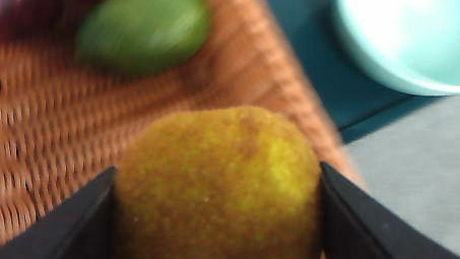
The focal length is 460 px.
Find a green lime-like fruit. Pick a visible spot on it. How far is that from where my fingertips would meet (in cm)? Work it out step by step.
Where the fingertips would meet: at (222, 178), depth ≈ 12.3 cm
Green lime-like fruit: at (151, 25), depth ≈ 26.1 cm
Ahead = object depth - fingertip depth = 26.1 - 12.3 = 13.8 cm
Right of the fingertips ≈ -3.9 cm
Down from the fingertips ≈ -5.3 cm
Distance = sqrt(ahead^2 + right^2 + down^2) = sqrt(13.8^2 + (-3.9)^2 + (-5.3)^2) = 15.3 cm
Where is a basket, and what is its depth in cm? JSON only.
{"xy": [11, 125], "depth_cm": 27.6}
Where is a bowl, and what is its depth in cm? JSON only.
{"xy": [433, 8], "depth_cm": 34.9}
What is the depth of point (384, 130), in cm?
32.0
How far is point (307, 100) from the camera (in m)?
0.250
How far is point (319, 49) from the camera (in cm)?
33.4
